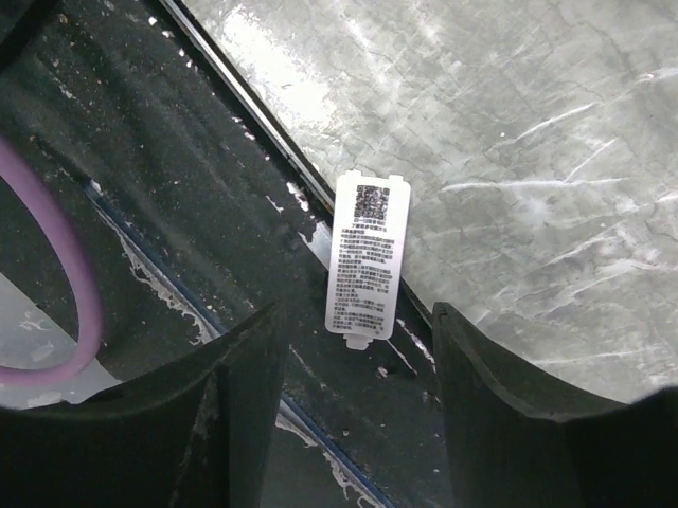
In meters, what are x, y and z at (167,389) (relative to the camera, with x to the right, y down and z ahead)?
(-0.028, 0.023, 0.079)

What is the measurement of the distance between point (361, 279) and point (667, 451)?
13.1cm

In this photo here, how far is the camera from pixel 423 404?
180 millimetres

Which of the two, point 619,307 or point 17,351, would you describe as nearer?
point 619,307

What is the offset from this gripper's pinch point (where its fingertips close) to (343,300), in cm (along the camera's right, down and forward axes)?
(-0.4, -0.1, 1.7)

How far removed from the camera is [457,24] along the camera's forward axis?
0.127 m

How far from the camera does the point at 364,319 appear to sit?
0.167 m

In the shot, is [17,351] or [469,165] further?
[17,351]

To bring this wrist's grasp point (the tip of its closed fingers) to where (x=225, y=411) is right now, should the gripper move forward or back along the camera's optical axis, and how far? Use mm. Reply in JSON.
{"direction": "back", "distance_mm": 59}

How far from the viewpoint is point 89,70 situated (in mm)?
153

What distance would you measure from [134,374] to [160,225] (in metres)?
0.070

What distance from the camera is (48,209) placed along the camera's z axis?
0.530 ft

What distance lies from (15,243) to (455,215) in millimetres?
165

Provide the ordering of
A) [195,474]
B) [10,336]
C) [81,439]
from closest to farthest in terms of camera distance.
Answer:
1. [81,439]
2. [195,474]
3. [10,336]

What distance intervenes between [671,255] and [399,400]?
109mm

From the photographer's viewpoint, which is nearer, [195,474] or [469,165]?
[195,474]

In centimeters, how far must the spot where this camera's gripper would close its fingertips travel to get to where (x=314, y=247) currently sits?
2.9

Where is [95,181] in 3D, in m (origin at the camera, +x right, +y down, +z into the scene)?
(-0.085, -0.025, 0.168)

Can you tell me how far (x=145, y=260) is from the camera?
0.175 metres

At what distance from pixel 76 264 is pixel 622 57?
0.187 m

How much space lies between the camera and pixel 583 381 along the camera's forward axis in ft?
0.531

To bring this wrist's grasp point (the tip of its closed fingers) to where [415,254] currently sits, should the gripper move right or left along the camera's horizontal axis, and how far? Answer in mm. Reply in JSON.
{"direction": "right", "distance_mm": 20}

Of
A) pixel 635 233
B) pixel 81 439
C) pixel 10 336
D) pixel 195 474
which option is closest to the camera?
pixel 81 439

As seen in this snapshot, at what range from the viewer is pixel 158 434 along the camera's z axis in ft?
0.211

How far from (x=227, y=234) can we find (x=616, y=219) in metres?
0.130

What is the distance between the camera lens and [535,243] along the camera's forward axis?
146 millimetres

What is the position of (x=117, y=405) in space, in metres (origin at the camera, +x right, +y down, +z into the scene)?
(-0.032, 0.022, 0.068)
